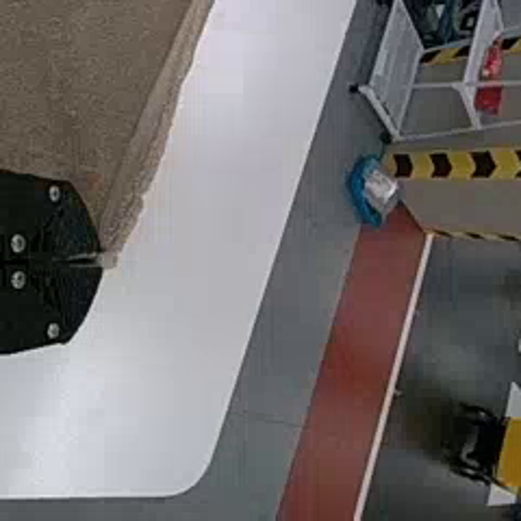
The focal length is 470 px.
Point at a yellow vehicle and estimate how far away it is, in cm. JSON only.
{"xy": [509, 456], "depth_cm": 382.8}
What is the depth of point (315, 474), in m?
2.24
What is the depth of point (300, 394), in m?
2.05
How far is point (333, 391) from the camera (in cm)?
228.3
